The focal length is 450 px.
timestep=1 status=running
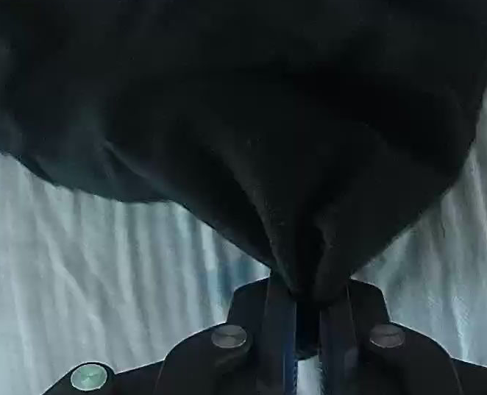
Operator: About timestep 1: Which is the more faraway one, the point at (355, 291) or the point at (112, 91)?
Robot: point at (112, 91)
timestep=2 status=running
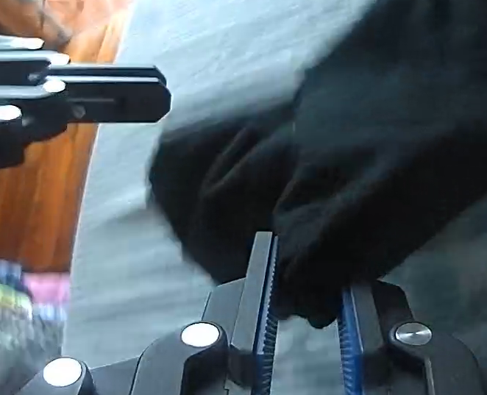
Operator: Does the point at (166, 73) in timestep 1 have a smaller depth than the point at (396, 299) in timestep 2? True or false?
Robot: false
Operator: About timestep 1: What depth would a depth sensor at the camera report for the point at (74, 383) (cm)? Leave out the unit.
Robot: 7.3
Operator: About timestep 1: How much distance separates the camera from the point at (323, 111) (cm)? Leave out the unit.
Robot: 12.3
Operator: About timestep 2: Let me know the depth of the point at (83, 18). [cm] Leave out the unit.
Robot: 237.1
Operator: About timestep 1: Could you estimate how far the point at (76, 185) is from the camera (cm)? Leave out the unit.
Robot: 16.3
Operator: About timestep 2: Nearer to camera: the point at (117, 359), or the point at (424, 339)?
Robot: point at (424, 339)
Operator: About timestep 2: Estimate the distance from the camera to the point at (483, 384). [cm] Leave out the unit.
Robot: 6.6
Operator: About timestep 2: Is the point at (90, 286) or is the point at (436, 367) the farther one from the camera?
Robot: point at (90, 286)
